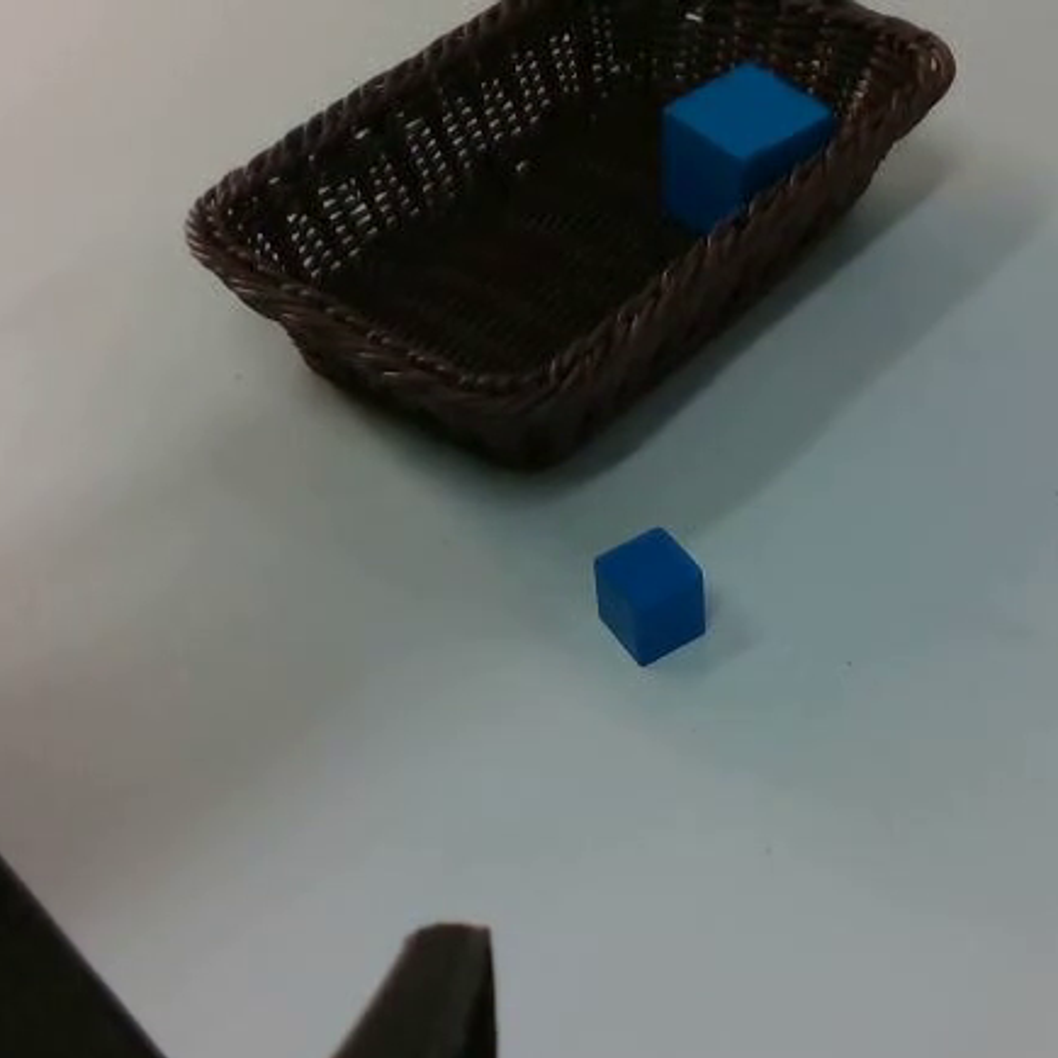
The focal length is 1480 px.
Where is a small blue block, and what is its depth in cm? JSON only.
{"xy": [650, 597], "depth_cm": 48.4}
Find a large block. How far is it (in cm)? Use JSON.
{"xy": [743, 139], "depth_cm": 59.0}
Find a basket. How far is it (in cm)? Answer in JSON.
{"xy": [509, 400], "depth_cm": 50.2}
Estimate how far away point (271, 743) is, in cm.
49.1
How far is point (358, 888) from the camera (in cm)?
45.1
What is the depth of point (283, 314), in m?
0.541
